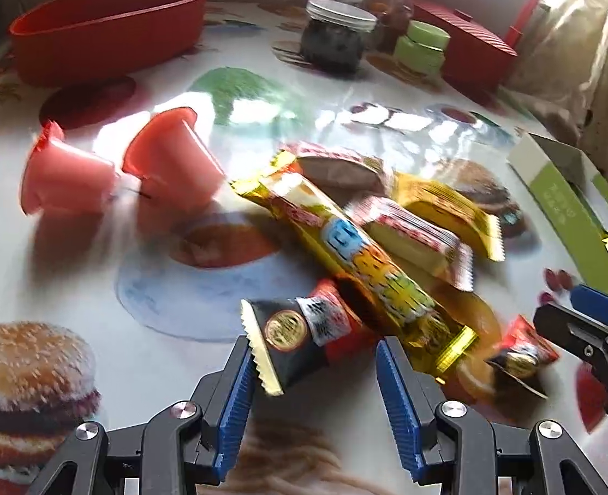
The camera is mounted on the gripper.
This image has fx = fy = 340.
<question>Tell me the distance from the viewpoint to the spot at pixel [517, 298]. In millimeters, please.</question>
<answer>178 mm</answer>
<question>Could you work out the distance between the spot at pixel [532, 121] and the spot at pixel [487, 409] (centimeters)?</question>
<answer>46.6 cm</answer>
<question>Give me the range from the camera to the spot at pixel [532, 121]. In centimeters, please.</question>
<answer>40.2 cm</answer>
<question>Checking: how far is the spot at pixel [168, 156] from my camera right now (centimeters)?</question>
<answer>14.3 cm</answer>
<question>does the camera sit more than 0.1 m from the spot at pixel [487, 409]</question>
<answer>Yes</answer>
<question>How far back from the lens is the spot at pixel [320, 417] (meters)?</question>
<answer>0.119 m</answer>
